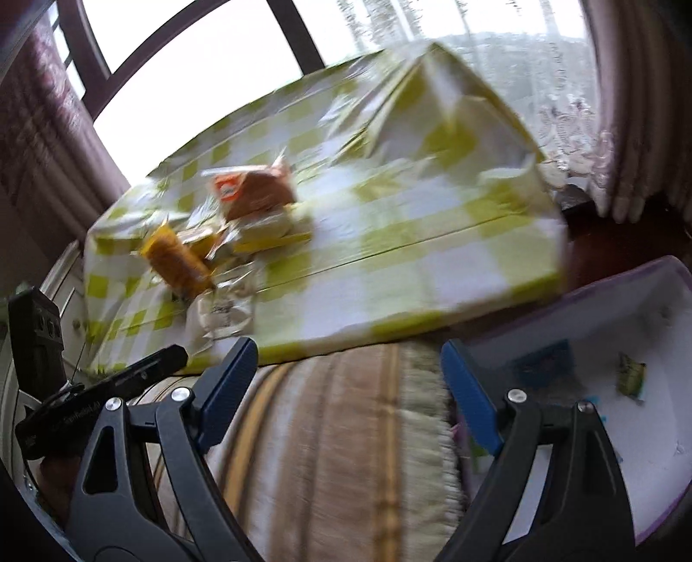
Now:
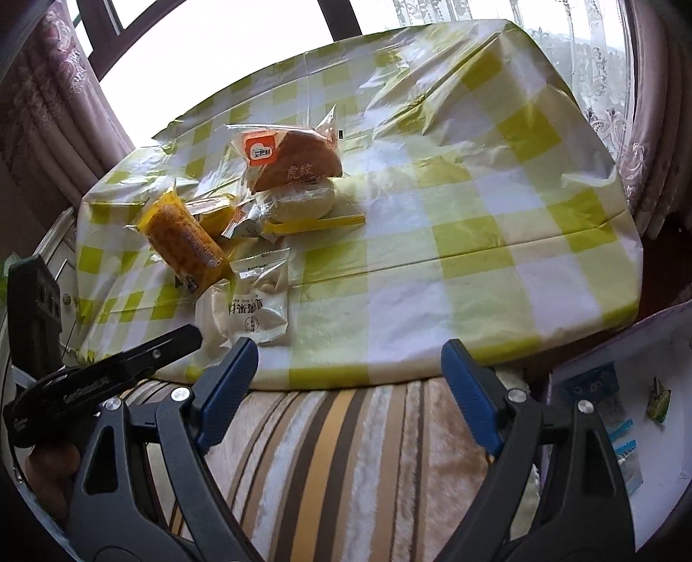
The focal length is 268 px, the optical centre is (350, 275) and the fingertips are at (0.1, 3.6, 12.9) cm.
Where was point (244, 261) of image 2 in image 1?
[222, 275]
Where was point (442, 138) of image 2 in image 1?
[382, 159]
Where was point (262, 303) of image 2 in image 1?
[234, 304]
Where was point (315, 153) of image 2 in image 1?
[270, 187]
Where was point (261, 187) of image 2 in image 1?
[232, 217]
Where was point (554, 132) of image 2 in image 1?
[471, 136]
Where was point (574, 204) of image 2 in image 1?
[491, 197]
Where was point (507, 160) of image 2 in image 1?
[433, 169]
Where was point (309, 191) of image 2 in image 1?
[267, 218]
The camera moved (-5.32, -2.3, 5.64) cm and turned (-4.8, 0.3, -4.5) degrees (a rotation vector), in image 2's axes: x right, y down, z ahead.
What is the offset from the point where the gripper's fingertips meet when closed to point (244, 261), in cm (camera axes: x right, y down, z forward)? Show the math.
Same point in image 1: (222, 275)
Lens distortion: too large to triangulate
Estimated depth ~ 22.8 cm
Right of the camera ~ -9.5 cm
Down from the camera ~ -1.3 cm
From the fingertips = (right, down, depth) - fingertips = (-9.5, -1.3, 22.8) - (0.1, 3.6, 12.9) = (-9.6, -4.9, 9.9) cm
Between the fingers? no
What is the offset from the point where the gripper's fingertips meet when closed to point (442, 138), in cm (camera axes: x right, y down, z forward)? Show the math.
Same point in image 1: (382, 159)
Lens distortion: too large to triangulate
Estimated depth ~ 27.3 cm
Right of the camera ~ 10.8 cm
Down from the camera ~ -16.2 cm
From the fingertips = (right, down, depth) - fingertips = (10.8, -16.2, 27.3) - (0.1, 3.6, 12.9) = (10.7, -19.8, 14.4) cm
Between the fingers? no
